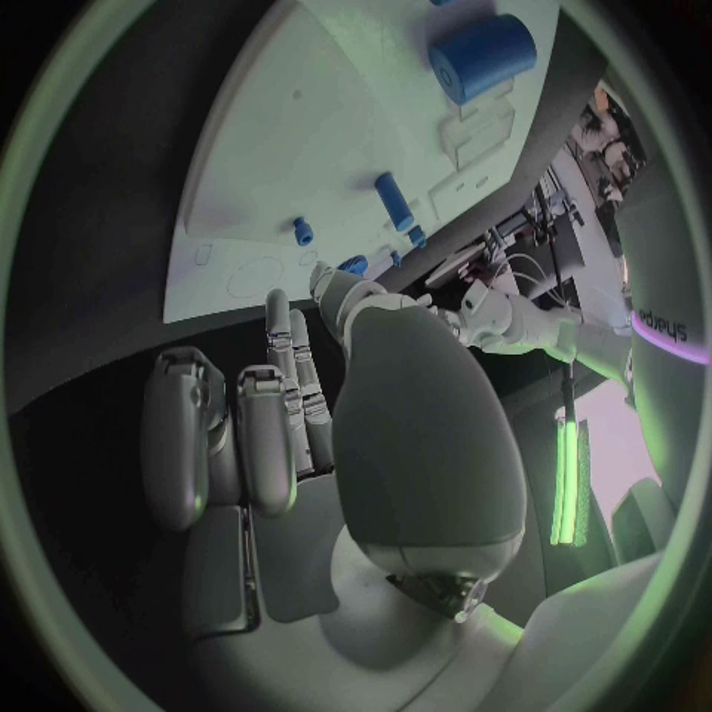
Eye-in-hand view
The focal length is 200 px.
By my estimate, the point at (367, 149) is 0.111 meters from the camera.
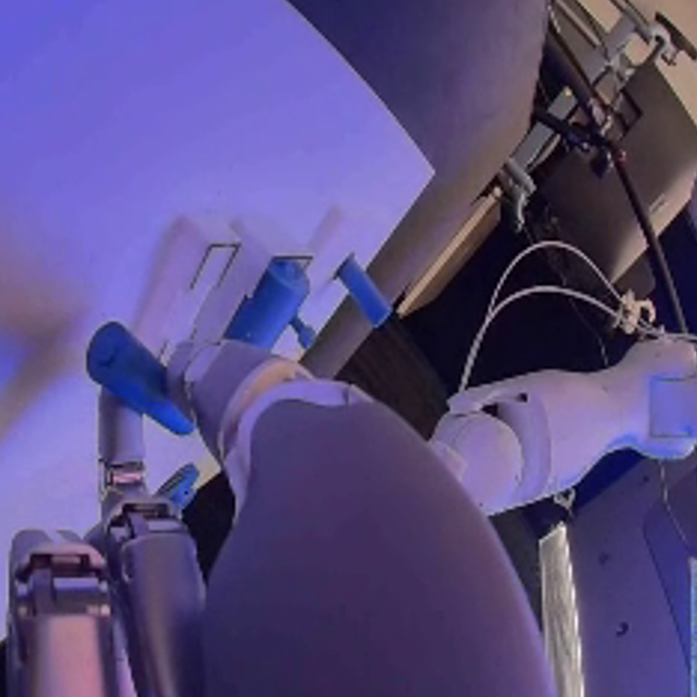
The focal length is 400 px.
By my estimate, the point at (132, 266) is 0.119 meters from the camera.
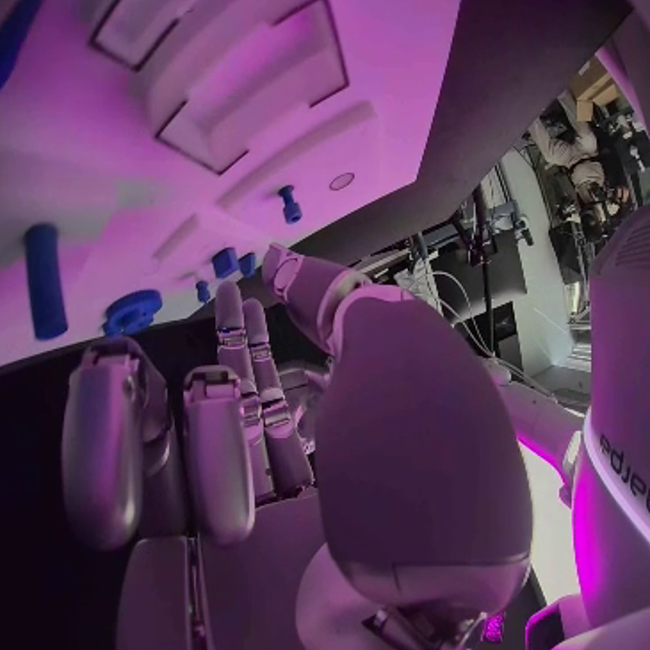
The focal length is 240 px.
By my estimate, the point at (211, 130) is 0.074 meters from the camera.
